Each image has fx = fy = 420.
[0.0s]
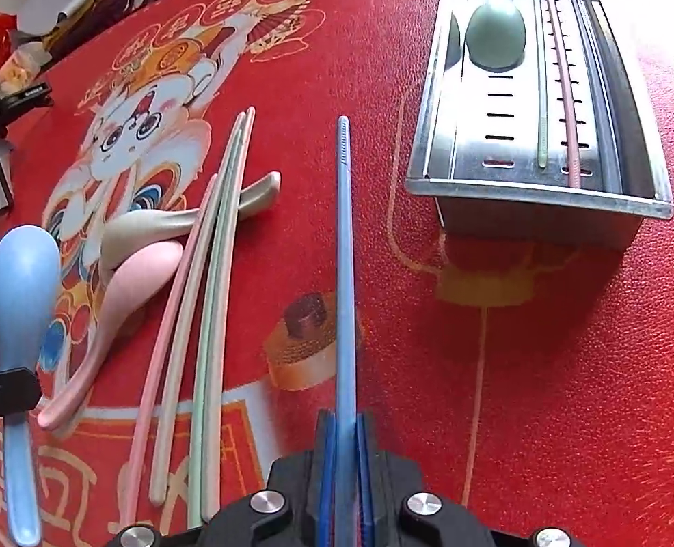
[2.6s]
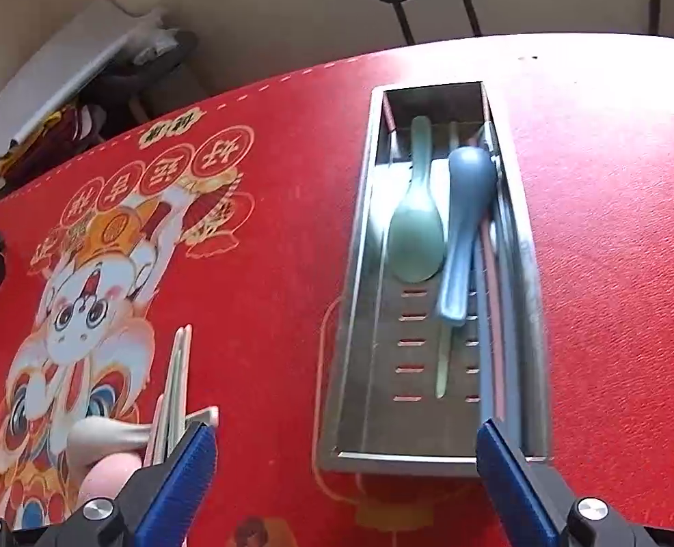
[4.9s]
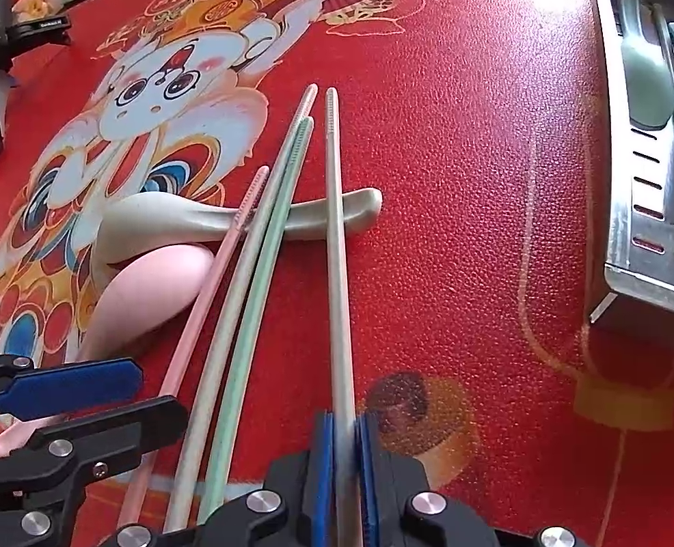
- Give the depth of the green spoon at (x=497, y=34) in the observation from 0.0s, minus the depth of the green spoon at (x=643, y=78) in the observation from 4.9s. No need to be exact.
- 2 in.
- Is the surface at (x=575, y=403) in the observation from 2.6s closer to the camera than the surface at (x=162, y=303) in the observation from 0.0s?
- Yes.
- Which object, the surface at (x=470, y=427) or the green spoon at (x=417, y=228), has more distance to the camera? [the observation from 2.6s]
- The green spoon at (x=417, y=228).
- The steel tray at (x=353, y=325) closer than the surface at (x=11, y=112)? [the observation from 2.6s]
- Yes.
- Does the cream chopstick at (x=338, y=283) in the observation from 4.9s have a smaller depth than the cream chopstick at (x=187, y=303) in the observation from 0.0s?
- Yes.
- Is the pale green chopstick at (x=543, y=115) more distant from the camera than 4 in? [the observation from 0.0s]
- Yes.
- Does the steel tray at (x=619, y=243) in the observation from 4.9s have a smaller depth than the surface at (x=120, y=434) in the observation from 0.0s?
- Yes.
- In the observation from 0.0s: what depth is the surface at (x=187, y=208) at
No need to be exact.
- 10 in.
